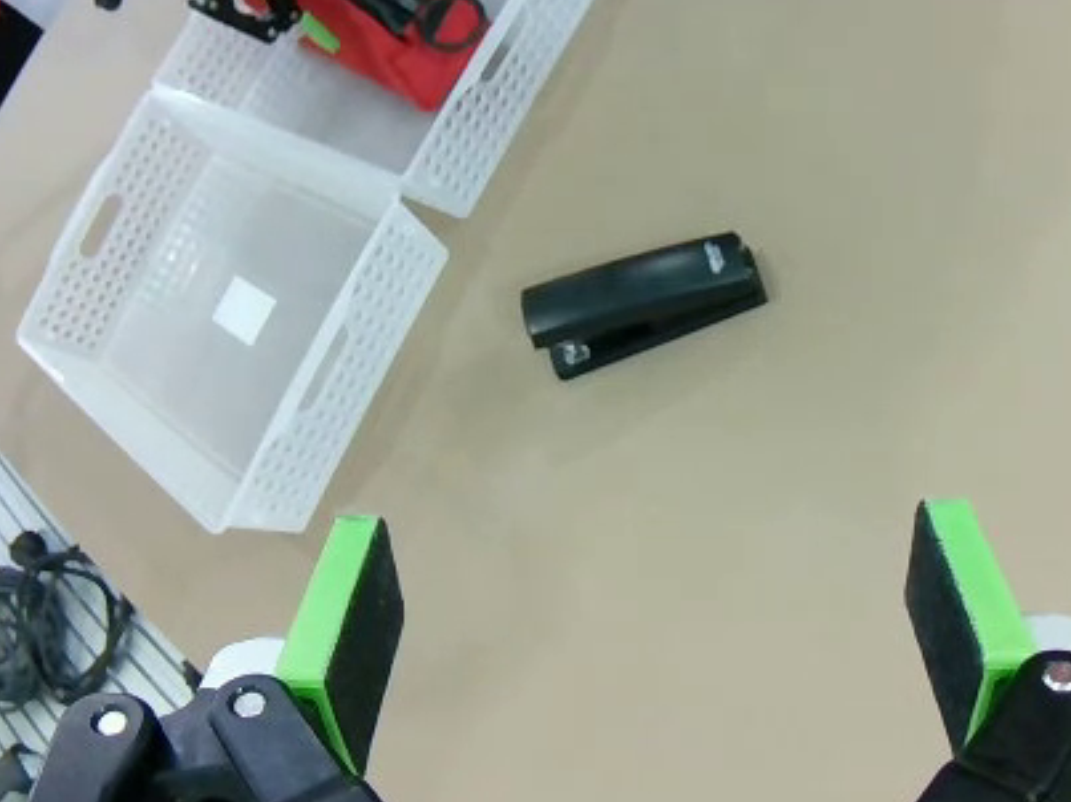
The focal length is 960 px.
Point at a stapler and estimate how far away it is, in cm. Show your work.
Location: (644, 304)
Edge pixels: (532, 339), (756, 264)
Size in pixels = sqrt((756 - 532)^2 + (339 - 264)^2) = 236 px
True size ≈ 11.5 cm
Distance = focal length * true size / size in pixels = 960 * 11.5 / 236 = 46.8 cm
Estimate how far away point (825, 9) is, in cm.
54.3
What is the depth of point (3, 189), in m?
0.822
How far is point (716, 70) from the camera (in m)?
0.554
